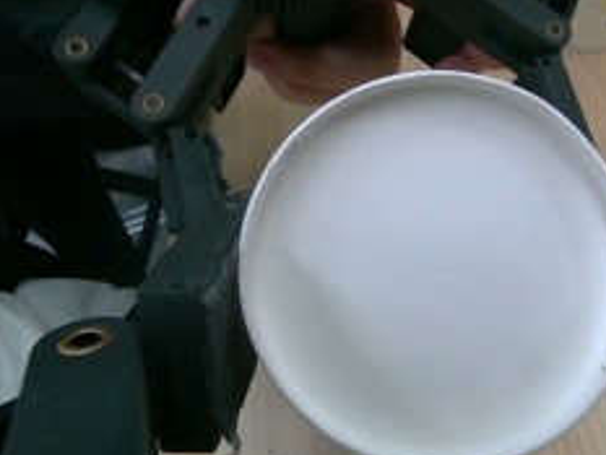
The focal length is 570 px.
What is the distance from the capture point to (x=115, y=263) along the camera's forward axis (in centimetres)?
45.4

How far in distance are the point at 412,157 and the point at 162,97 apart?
6.9 centimetres

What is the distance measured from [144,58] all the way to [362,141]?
0.082 m

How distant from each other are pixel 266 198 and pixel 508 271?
36 millimetres

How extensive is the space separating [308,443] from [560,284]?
0.191 m

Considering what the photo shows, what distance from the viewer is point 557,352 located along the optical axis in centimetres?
7.4

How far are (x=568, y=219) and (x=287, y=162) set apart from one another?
41 mm

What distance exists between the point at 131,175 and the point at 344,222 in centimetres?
141.2

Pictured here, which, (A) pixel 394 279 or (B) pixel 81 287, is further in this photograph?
(B) pixel 81 287

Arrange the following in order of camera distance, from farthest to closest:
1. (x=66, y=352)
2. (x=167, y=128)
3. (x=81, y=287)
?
1. (x=81, y=287)
2. (x=167, y=128)
3. (x=66, y=352)

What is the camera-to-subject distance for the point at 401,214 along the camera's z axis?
7.9cm

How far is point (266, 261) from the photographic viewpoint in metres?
0.082

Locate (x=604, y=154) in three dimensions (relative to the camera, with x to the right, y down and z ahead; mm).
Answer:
(155, -37, 272)

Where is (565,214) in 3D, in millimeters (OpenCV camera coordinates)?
(37, -2, 75)

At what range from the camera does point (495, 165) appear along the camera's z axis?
0.252ft

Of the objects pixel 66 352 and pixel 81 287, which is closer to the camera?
pixel 66 352

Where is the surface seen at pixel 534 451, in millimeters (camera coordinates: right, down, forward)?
(30, 29, 72)

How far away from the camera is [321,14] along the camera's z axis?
177mm

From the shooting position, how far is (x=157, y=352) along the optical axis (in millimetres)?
73

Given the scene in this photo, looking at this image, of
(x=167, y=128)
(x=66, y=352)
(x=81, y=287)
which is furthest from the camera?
(x=81, y=287)

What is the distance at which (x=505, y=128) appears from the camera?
0.077 m

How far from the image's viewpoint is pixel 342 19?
0.181 metres

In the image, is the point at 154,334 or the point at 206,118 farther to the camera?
the point at 206,118
